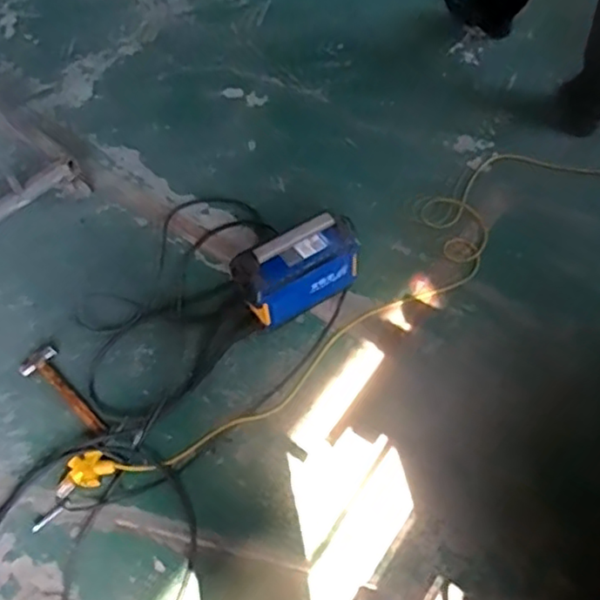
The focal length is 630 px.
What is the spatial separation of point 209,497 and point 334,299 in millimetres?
645

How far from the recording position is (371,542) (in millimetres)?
1390

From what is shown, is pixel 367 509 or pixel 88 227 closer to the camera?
pixel 367 509

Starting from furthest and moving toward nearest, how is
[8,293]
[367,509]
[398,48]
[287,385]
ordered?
[398,48]
[8,293]
[287,385]
[367,509]

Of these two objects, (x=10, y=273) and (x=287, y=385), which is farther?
(x=10, y=273)

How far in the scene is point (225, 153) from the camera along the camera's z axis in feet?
7.052

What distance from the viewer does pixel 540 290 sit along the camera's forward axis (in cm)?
174.5

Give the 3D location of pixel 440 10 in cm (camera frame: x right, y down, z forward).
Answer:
(56.2, -115.9, 255.3)

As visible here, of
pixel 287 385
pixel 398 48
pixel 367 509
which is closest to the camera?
pixel 367 509

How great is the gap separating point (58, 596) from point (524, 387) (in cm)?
121.2

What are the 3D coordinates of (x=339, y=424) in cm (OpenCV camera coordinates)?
(10.0, 31.7, 159.6)

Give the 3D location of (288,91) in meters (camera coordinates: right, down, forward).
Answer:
(-0.041, -0.754, 2.298)

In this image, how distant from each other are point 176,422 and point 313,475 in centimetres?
37.4

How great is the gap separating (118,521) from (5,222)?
98.5cm

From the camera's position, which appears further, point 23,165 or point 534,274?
point 23,165

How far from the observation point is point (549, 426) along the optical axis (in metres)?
1.541

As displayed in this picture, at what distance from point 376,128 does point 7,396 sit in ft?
4.752

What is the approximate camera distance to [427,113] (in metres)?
2.221

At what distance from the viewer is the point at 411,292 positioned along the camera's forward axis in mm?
1771

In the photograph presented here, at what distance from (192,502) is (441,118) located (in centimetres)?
151.7

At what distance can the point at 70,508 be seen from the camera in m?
1.479

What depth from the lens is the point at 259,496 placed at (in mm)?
1471

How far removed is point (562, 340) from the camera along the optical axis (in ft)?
5.316
